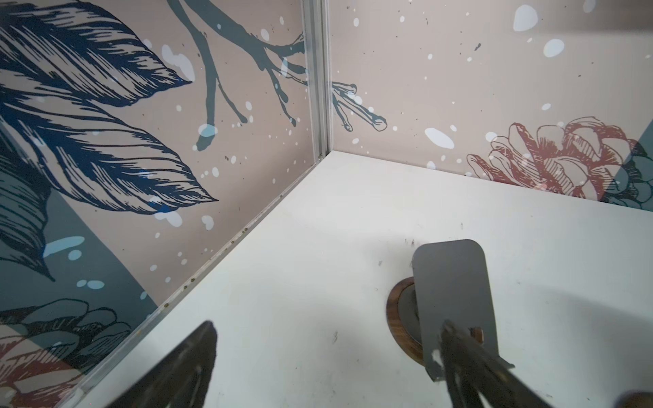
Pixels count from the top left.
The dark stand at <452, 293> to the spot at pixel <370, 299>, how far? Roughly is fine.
4 in
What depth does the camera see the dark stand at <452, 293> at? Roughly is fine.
8 in
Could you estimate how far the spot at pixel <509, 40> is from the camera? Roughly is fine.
15 in
